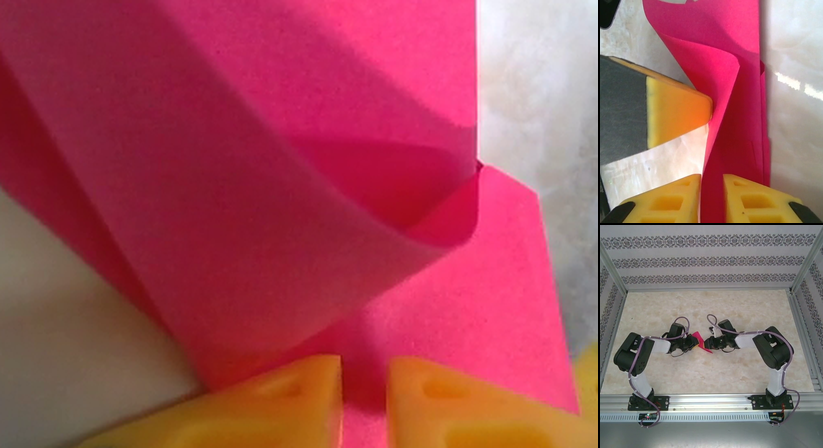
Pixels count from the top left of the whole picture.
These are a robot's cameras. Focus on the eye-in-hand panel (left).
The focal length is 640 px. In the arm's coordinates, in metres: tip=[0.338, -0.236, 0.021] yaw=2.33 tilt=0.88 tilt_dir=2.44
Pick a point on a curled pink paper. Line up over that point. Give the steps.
Curled pink paper: at (256, 49)
Where the gripper would land: (364, 386)
Error right in the image ~ -0.015 m
Error up in the image ~ 0.051 m
Image right, in the arm's axes = (cos(yaw), sin(yaw)) = (cos(2.33), sin(2.33)) = (-0.688, 0.725)
Image up, in the arm's axes = (-sin(yaw), cos(yaw)) = (-0.725, -0.688)
Move = error right * image right + error up * image up = -0.015 * (-0.688, 0.725) + 0.051 * (-0.725, -0.688) = (-0.027, -0.046) m
Goal = tip + move = (0.338, -0.236) + (-0.027, -0.046) = (0.311, -0.282) m
Length of the move = sqrt((-0.027)**2 + (-0.046)**2) = 0.053 m
Lined up before moving (within 0.02 m)? 0.053 >= 0.02, so no
